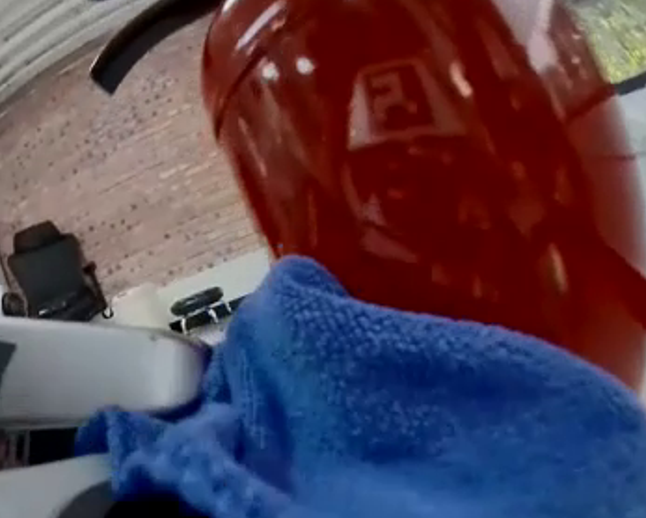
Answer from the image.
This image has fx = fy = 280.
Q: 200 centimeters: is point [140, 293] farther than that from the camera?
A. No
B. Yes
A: A
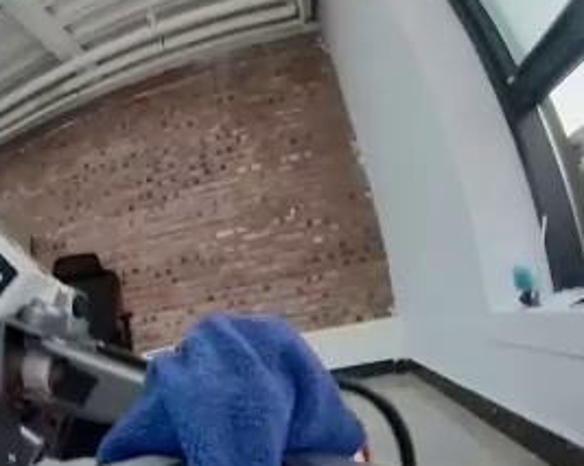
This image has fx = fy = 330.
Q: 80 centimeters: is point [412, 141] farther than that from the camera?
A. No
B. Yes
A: B
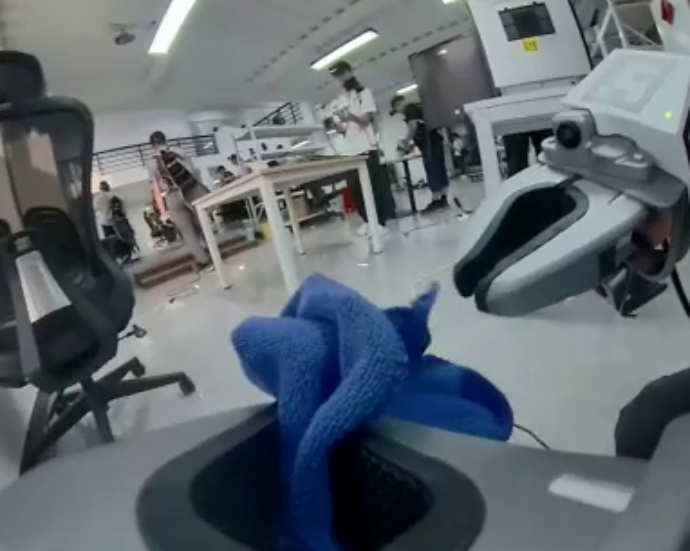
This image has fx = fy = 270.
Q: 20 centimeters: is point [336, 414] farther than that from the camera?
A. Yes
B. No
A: B
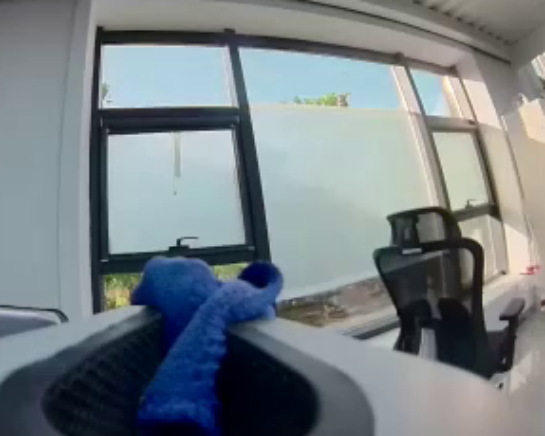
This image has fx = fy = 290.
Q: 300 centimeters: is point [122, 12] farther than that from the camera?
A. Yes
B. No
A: B
